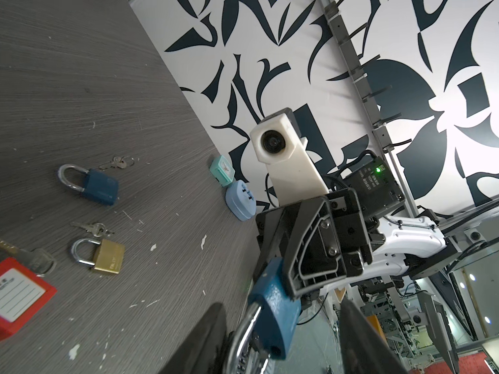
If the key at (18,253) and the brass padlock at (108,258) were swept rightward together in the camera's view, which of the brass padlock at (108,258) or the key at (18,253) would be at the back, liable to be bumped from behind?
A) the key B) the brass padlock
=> A)
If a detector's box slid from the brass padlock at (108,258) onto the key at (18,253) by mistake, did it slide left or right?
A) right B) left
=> B)
